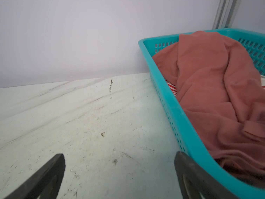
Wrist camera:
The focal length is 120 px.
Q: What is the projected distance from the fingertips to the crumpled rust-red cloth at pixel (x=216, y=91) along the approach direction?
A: The crumpled rust-red cloth at pixel (x=216, y=91) is 12.0 centimeters ahead.
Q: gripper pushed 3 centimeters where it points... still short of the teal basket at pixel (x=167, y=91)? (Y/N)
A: Y
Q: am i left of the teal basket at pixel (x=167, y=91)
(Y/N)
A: Y
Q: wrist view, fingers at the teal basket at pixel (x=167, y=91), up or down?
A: Shift up, then it points at the teal basket at pixel (x=167, y=91).
